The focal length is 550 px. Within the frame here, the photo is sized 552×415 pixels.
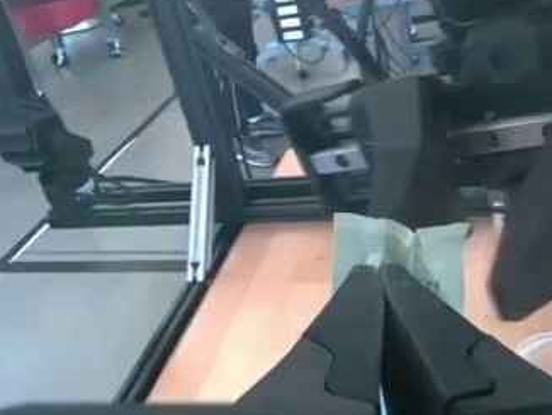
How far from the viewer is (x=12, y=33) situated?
64.4 centimetres

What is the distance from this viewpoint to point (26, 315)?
2.00m

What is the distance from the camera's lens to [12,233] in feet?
8.32

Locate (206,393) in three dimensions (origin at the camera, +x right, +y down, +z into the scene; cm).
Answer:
(-5.6, 15.4, 46.1)

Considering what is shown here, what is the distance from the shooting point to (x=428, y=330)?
7.5cm

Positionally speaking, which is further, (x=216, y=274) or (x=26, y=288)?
(x=26, y=288)

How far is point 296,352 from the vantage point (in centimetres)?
7.1

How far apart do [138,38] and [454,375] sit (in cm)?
538.8

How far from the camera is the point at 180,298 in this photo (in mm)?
572

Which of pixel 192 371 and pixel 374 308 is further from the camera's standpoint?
pixel 192 371

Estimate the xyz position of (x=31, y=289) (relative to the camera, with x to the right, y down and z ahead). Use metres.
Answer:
(-0.911, 0.309, 2.142)

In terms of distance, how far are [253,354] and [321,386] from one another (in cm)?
43.7

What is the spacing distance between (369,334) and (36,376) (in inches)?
73.46

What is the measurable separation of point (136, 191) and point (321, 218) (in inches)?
10.75

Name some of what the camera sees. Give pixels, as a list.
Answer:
- sachet (396, 254)

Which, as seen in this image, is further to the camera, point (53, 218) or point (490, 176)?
point (53, 218)

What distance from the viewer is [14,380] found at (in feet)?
5.66

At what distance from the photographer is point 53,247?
2405 millimetres
